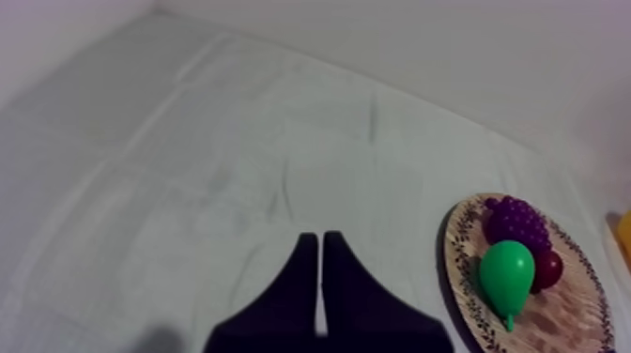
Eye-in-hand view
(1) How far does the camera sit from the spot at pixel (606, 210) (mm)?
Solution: 613
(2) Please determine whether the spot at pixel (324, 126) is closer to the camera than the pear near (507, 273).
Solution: No.
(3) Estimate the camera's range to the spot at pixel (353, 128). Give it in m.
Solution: 0.518
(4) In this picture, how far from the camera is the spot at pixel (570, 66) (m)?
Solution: 0.542
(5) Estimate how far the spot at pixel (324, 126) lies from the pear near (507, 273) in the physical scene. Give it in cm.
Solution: 30.8
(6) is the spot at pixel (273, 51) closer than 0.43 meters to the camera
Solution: No.
